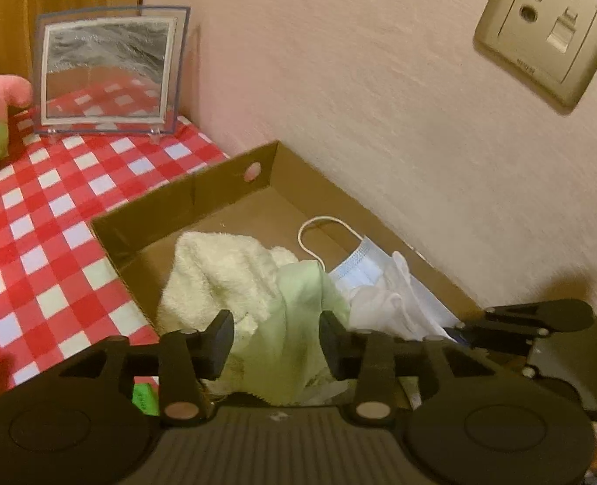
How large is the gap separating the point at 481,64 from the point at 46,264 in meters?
0.400

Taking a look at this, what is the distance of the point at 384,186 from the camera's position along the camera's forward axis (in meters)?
0.284

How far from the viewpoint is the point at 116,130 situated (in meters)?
0.370

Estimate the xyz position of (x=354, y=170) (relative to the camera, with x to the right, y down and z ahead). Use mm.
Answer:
(54, -68, 299)

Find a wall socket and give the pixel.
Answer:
[549,36]

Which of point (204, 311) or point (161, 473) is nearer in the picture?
point (161, 473)

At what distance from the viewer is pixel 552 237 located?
0.190 metres

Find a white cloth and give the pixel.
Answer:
[378, 302]

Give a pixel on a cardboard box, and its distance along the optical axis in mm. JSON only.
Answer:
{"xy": [195, 189], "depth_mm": 283}

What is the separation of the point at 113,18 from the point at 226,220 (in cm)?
30.1

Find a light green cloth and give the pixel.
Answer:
[287,324]

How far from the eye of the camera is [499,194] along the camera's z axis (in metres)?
0.210

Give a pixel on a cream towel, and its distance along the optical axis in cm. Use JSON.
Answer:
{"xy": [217, 267], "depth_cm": 22.2}

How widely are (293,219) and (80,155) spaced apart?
285mm

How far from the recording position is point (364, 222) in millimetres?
310

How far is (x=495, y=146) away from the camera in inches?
7.75

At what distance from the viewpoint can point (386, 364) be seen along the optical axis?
0.261ft

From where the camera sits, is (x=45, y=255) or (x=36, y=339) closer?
(x=36, y=339)

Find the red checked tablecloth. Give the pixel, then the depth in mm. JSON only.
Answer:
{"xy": [24, 224], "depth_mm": 257}

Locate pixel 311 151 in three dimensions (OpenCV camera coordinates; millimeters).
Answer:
(14, -93, 326)

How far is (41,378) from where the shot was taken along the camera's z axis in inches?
2.21

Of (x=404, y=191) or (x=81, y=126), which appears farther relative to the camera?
(x=81, y=126)

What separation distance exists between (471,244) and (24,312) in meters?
0.391
